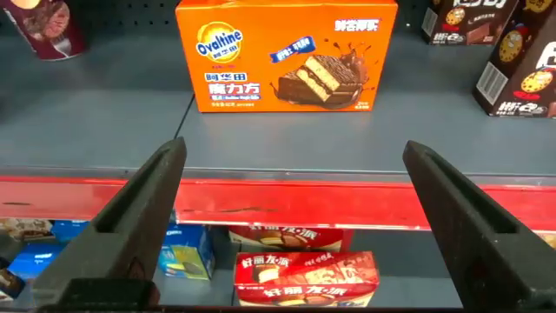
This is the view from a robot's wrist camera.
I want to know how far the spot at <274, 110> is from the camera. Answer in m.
Roughly 0.285 m

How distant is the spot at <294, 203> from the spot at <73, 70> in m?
Roughly 0.345 m

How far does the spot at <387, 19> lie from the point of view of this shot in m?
Roughly 0.221 m

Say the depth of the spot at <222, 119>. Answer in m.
Roughly 0.281 m

